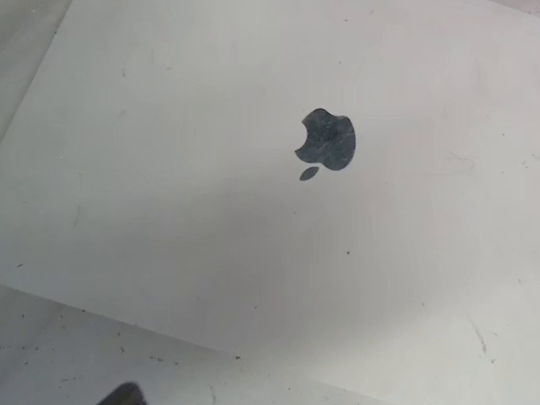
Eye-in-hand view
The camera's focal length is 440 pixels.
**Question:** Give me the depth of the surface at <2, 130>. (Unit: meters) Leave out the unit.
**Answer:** 0.266

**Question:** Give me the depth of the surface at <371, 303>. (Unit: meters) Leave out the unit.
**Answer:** 0.215

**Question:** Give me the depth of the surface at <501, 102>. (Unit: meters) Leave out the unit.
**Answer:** 0.220

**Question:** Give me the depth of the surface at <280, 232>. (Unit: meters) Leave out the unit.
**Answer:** 0.227

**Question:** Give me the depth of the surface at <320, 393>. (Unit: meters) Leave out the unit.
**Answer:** 0.225

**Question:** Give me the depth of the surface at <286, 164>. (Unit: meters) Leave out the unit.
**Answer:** 0.231

